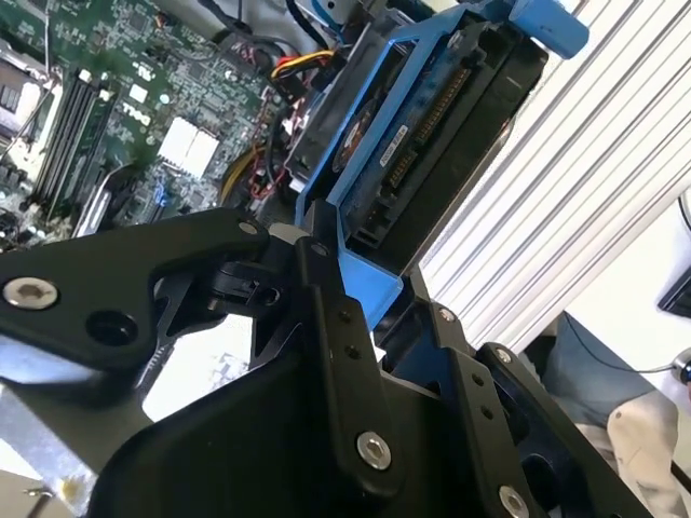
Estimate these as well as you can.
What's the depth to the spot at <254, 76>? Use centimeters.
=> 37.7 centimeters
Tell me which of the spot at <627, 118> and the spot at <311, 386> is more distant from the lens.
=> The spot at <627, 118>
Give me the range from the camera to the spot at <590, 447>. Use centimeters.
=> 9.4 centimeters
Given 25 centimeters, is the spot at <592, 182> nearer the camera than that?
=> No
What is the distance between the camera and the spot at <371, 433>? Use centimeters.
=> 6.6 centimeters
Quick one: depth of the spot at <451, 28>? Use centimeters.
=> 13.2 centimeters
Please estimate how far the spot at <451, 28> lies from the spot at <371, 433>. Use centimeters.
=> 12.2 centimeters
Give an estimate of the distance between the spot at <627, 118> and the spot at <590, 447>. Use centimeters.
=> 43.7 centimeters
